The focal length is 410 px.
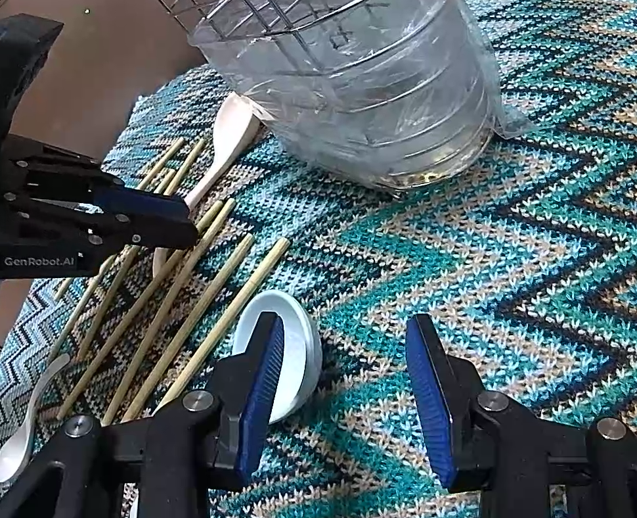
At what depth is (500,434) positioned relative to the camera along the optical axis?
6.7 cm

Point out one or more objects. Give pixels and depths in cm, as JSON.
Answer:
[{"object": "small white spoon", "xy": [26, 423], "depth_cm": 23.9}]

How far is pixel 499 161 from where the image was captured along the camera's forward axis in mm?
162

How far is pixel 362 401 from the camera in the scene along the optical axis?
5.52 inches

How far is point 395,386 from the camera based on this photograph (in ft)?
0.45

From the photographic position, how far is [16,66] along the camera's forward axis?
106 millimetres

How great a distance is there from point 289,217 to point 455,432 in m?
0.16

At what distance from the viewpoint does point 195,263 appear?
0.23 m

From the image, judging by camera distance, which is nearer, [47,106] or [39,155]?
[39,155]

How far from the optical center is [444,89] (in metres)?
0.14

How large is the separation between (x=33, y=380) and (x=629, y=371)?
0.39m

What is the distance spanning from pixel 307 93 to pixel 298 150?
0.06 meters

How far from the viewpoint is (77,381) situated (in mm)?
240

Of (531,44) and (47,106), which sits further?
(47,106)

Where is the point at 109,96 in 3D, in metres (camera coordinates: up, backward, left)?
(0.213, -0.470, 0.290)

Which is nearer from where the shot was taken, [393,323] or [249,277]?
[393,323]

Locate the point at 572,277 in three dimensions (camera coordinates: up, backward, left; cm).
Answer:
(-0.8, -12.2, -8.8)

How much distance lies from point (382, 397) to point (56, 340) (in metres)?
0.29
